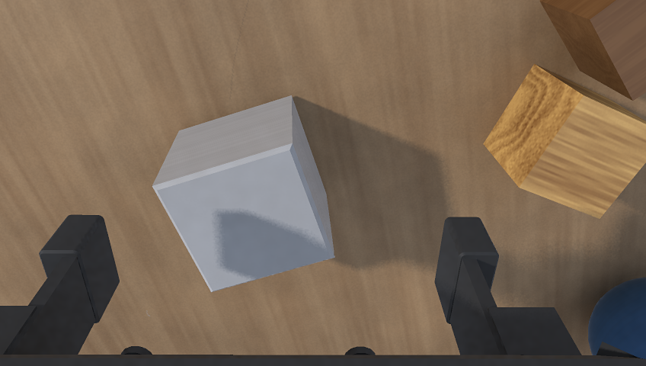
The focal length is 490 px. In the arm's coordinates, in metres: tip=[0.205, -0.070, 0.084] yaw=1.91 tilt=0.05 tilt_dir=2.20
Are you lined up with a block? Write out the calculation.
Block: pixel (247, 195)
Where the gripper would land: (278, 199)
Gap right in the image ≈ -0.009 m
Gap up in the image ≈ 0.001 m
Image right, in the arm's axes = (cos(yaw), sin(yaw)) = (cos(1.91), sin(1.91)) = (-0.333, 0.943)
Image up, in the arm's axes = (-sin(yaw), cos(yaw)) = (-0.943, -0.333)
Move = gap right * image right + gap up * image up = -0.009 * (-0.333, 0.943) + 0.001 * (-0.943, -0.333) = (0.002, -0.009) m
Goal = tip + move = (0.205, -0.070) + (0.002, -0.009) = (0.207, -0.079) m
Distance to move = sqrt(0.002^2 + (-0.009)^2) = 0.009 m
Lined up (within 0.02 m)? 0.009 < 0.02, so yes
